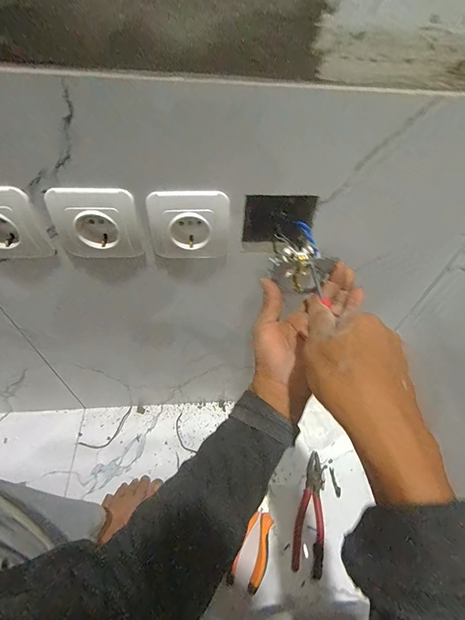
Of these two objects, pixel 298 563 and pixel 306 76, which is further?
pixel 298 563

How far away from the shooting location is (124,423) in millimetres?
654

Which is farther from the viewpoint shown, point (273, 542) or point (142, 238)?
point (273, 542)

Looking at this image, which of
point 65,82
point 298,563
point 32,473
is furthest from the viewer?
point 32,473

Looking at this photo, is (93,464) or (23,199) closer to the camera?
(23,199)

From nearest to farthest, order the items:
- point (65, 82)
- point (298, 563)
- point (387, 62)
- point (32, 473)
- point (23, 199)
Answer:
point (65, 82) < point (387, 62) < point (23, 199) < point (298, 563) < point (32, 473)

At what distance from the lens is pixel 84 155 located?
256 mm

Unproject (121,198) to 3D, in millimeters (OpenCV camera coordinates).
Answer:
(-103, -104, 279)

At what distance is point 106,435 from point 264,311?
1.644ft

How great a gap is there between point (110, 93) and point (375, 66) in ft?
0.678

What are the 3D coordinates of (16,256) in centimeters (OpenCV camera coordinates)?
(-23.4, -5.8, 32.6)

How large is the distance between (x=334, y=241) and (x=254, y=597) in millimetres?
565

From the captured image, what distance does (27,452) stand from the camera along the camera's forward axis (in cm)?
60.8

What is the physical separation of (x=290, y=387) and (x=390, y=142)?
243 mm

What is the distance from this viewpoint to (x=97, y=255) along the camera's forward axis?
33.1 centimetres

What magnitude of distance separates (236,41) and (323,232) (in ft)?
0.747

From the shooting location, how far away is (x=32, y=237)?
30.5 centimetres

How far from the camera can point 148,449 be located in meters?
0.621

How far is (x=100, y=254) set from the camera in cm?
32.7

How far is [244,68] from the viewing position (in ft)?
0.774

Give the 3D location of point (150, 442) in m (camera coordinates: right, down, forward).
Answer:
(-0.171, 0.278, 0.629)

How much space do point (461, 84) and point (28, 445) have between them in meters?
0.856

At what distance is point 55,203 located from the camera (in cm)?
27.6
